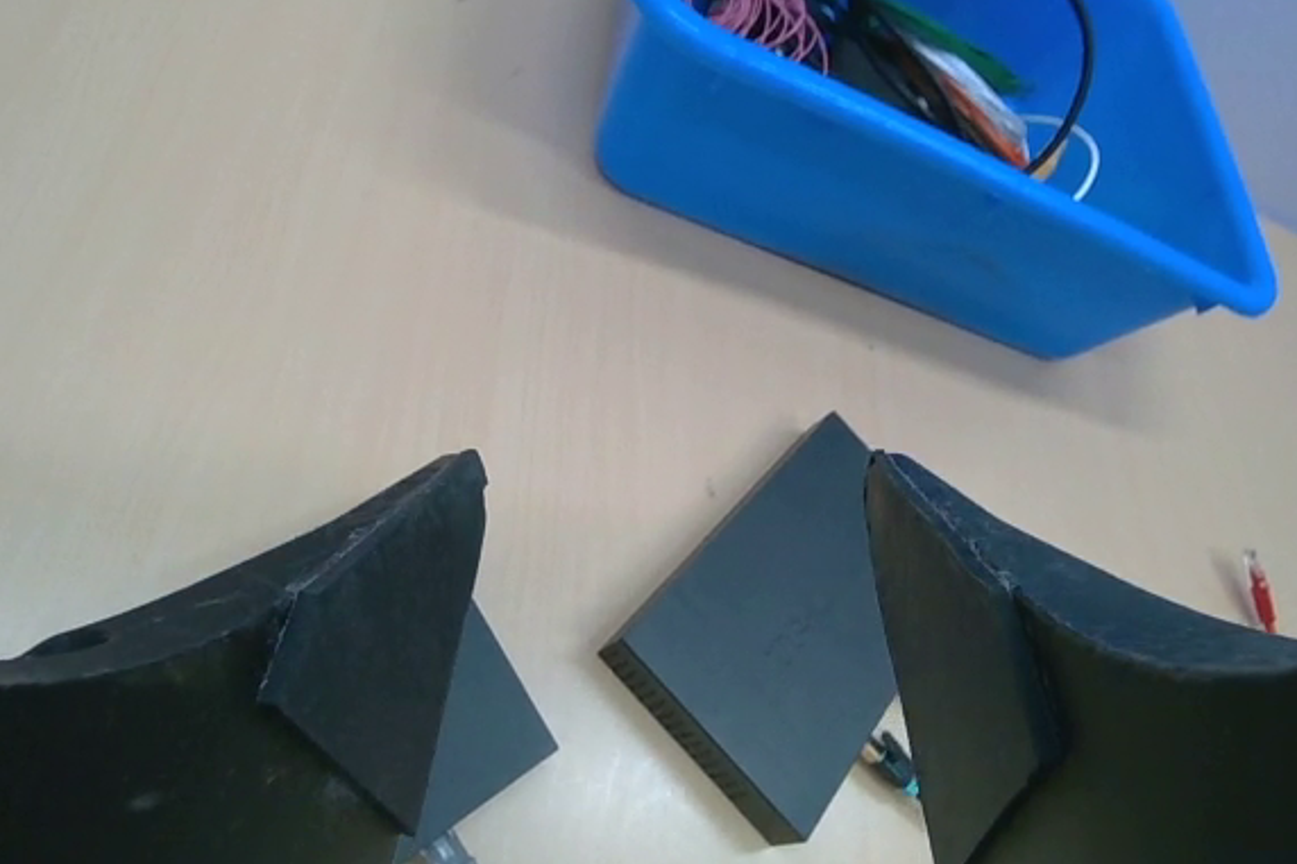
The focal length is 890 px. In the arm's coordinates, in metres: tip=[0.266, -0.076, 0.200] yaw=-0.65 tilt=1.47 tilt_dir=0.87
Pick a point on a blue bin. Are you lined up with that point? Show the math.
Blue bin: at (719, 132)
Spot straight below the gripper: (434, 702)
Gap right in the image ≈ 0.073 m
Gap up in the image ≈ 0.235 m
Image right, in the arm's axes = (cos(yaw), sin(yaw)) = (cos(-0.65), sin(-0.65)) = (0.796, -0.605)
Image up, in the arm's axes = (-sin(yaw), cos(yaw)) = (0.605, 0.796)
Move = gap right × image right + gap up × image up = 0.073 × (0.796, -0.605) + 0.235 × (0.605, 0.796) = (0.200, 0.143) m
New position = tip + move = (0.266, -0.076) + (0.200, 0.143) = (0.466, 0.067) m
Distance to move = √(0.200² + 0.143²) = 0.246 m
Lined up (within 0.02 m)? 0.246 ≥ 0.02, so no
